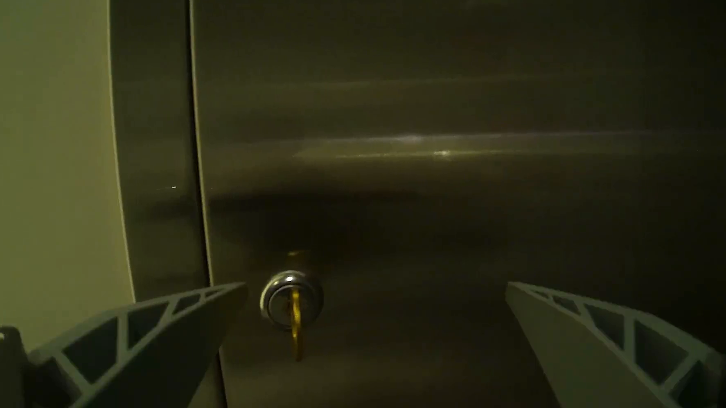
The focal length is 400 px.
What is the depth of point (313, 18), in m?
0.13
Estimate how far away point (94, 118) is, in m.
0.12
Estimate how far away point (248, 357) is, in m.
0.14
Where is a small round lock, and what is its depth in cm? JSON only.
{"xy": [276, 299], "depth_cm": 13.4}
